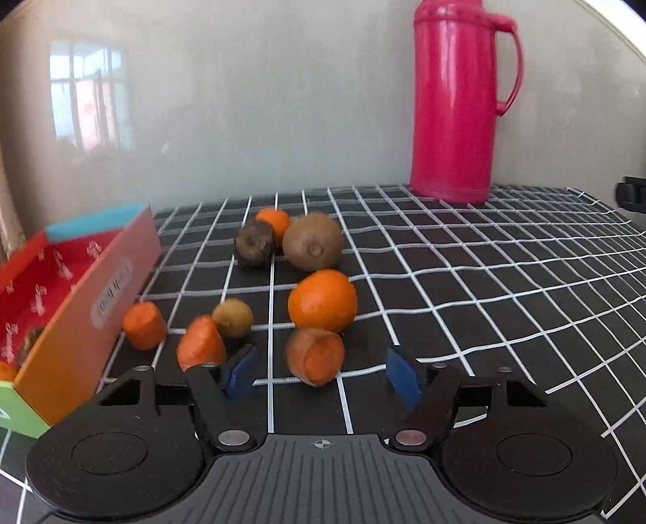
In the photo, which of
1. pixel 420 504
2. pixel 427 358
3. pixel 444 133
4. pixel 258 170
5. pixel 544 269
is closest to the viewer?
pixel 420 504

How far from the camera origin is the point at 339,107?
41.3cm

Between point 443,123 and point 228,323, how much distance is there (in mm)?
374

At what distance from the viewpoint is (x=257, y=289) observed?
23.6cm

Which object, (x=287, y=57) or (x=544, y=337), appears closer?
(x=544, y=337)

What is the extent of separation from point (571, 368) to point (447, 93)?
1.189 feet

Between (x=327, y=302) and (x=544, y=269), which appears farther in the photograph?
(x=544, y=269)

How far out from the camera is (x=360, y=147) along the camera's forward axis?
451mm

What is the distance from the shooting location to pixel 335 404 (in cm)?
14.7

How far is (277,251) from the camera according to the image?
279 mm

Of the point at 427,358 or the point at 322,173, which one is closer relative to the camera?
the point at 427,358

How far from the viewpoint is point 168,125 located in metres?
0.385

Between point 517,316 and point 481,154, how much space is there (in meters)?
0.281

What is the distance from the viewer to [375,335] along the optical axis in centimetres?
18.8

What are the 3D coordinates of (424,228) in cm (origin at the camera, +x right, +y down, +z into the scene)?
(11.4, -5.7, 32.4)

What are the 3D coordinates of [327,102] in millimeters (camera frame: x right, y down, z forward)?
(7, -271, 407)

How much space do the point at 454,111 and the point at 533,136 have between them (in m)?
0.294

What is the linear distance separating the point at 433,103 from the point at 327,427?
0.410m

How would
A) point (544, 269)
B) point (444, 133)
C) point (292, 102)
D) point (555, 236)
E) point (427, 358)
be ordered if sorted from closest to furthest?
point (427, 358) < point (544, 269) < point (555, 236) < point (444, 133) < point (292, 102)

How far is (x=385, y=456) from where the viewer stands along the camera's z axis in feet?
0.179

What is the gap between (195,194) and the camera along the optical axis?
45.3 cm

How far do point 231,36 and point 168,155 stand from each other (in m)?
0.215

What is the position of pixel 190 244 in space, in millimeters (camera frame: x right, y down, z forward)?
(-147, -39, 311)
